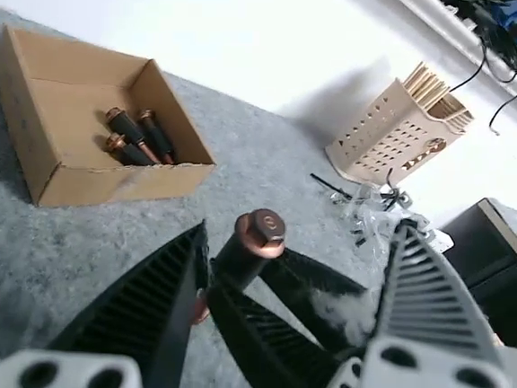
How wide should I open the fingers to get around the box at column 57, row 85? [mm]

approximately 155 mm

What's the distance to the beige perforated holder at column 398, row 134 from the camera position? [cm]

approximately 61.0 cm

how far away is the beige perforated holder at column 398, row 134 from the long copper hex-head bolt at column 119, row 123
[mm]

approximately 423 mm

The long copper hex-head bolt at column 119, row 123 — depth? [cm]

approximately 38.4 cm

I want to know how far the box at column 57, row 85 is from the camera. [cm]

approximately 39.0 cm

